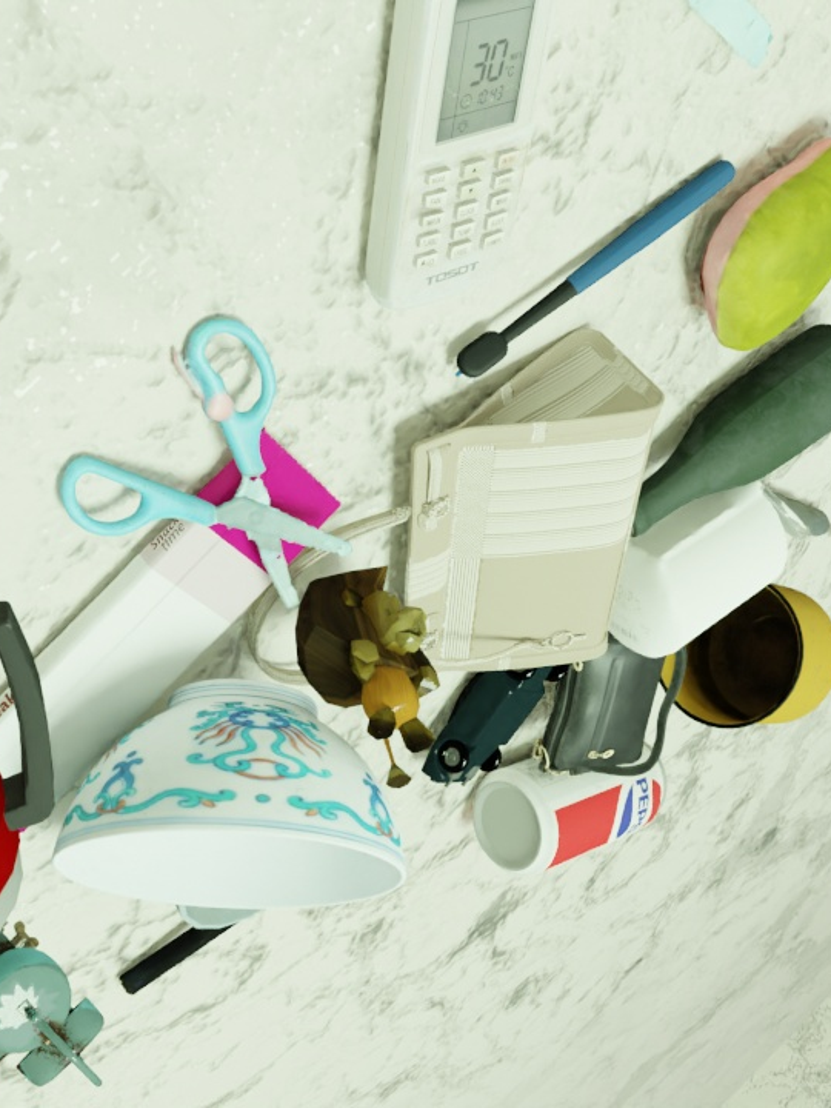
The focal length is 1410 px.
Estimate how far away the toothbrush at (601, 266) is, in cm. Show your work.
Edge pixels: (457, 371), (735, 165)
Real size parallel to the image plane ≈ 15.3 cm
Size in the image = √((735 - 457)² + (371 - 165)²) = 346 px
Distance from the camera = focal length × real size / size in the image = 1410 × 15.3 / 346 = 62.3 cm
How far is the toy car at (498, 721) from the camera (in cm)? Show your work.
Edge pixels: (424, 771), (566, 668)
Real size parallel to the image plane ≈ 10.1 cm
Size in the image = √((566 - 424)² + (771 - 668)²) = 175 px
Distance from the camera = focal length × real size / size in the image = 1410 × 10.1 / 175 = 81.4 cm
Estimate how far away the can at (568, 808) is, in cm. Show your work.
Edge pixels: (472, 801), (658, 813)
Real size parallel to the image plane ≈ 12.4 cm
Size in the image = √((658 - 472)² + (813 - 801)²) = 186 px
Distance from the camera = focal length × real size / size in the image = 1410 × 12.4 / 186 = 94.0 cm
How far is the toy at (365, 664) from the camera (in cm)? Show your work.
Edge pixels: (310, 582), (432, 740)
Real size parallel to the image plane ≈ 8.4 cm
Size in the image = √((432 - 310)² + (740 - 582)²) = 200 px
Distance from the camera = focal length × real size / size in the image = 1410 × 8.4 / 200 = 59.2 cm
